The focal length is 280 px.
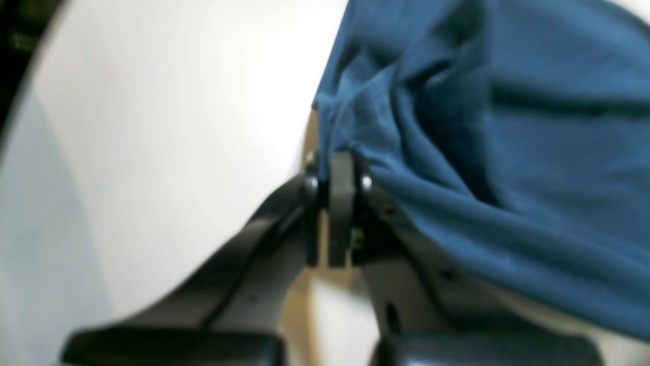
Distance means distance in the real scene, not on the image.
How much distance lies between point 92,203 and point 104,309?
6.7cm

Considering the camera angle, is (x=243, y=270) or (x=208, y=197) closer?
(x=243, y=270)

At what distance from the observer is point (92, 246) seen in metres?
0.171

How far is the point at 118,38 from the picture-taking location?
19.4 cm

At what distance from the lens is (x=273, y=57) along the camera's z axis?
0.198 m

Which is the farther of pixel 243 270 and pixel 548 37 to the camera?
pixel 548 37

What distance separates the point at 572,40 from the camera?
0.206 metres

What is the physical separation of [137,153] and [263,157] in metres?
0.083

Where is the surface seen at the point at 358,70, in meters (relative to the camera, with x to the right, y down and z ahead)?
(0.019, -0.081, 0.192)

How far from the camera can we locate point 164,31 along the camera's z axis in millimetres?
197

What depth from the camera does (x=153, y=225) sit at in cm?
17.5

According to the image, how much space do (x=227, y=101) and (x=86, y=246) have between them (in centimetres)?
12.8

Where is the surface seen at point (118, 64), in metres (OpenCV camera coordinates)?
(-0.148, -0.085, 0.191)

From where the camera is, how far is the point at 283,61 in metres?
0.198

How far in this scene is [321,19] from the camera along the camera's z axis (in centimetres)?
20.5

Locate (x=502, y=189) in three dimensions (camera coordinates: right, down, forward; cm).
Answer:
(11.5, 0.3, 18.4)

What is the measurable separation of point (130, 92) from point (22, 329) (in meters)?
0.160

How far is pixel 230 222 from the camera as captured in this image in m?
0.178

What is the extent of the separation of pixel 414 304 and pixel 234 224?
0.454 ft

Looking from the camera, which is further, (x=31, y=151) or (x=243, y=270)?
(x=31, y=151)

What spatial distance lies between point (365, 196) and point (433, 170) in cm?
10.2
